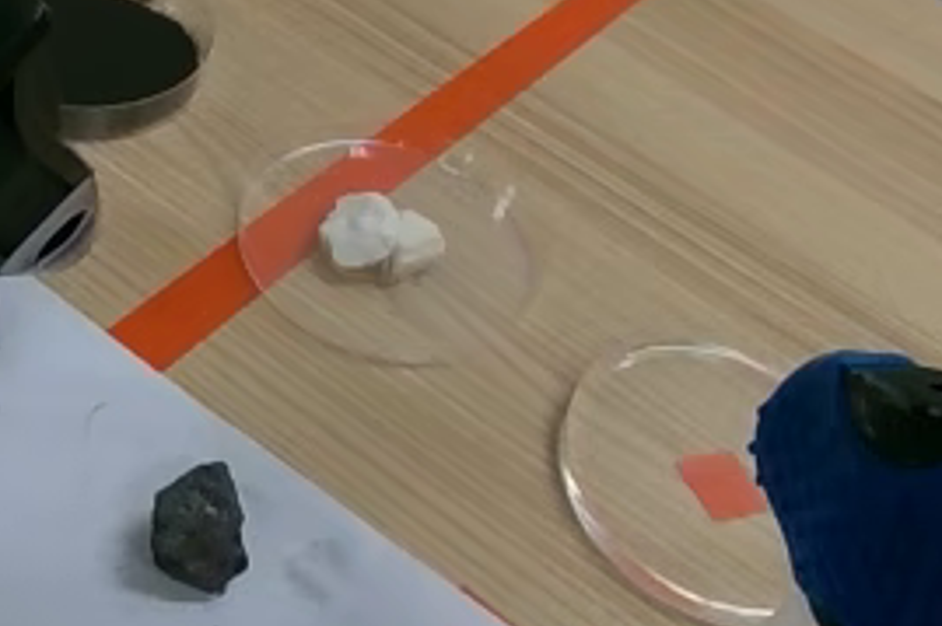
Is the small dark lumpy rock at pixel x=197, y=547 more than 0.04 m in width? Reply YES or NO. NO
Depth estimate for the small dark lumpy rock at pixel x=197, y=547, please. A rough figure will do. 31 cm
